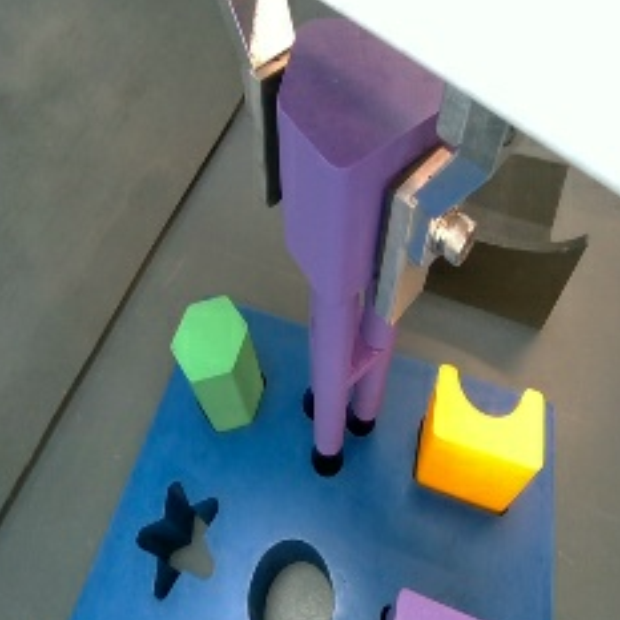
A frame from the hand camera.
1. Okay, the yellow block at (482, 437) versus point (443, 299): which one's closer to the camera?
Looks like the yellow block at (482, 437).
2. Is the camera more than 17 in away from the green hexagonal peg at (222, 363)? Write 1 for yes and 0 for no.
0
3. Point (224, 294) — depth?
It's about 355 mm away.
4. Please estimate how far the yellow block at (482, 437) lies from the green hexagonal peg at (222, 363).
The distance is about 126 mm.
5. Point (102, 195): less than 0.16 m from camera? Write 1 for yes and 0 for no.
0
